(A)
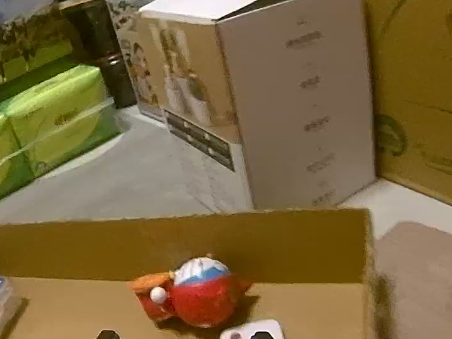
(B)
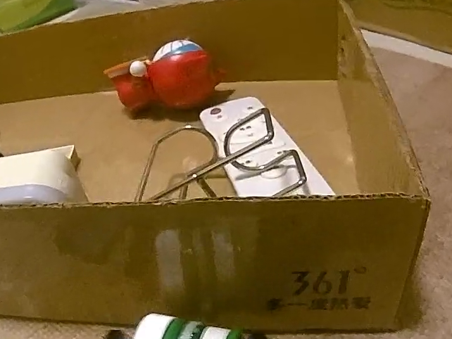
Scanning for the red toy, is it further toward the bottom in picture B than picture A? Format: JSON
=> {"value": "no"}
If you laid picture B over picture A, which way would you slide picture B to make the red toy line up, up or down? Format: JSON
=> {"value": "down"}
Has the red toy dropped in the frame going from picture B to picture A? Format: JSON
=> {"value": "yes"}
